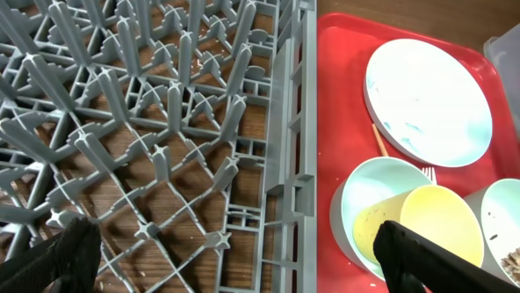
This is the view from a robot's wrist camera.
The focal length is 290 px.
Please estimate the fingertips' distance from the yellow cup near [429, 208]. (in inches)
approx 8.6 inches

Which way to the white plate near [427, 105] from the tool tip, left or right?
It's right for the white plate near [427, 105].

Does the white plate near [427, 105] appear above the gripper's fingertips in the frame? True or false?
True.

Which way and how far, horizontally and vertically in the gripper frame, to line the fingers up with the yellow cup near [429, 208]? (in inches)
The alignment correction needed for the yellow cup near [429, 208] in the gripper frame is 6.4 inches to the right and 3.5 inches down.

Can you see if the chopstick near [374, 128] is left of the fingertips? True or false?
false

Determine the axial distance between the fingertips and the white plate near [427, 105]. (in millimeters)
About 292 millimeters.

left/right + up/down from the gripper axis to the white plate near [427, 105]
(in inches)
Shift 10.0 inches to the right and 2.4 inches down.

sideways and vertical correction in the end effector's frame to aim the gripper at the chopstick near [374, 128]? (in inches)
The sideways and vertical offset from the gripper's axis to the chopstick near [374, 128] is 6.6 inches to the right and 3.0 inches down.

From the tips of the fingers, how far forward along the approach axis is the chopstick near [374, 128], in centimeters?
Close to 24.9 centimeters.

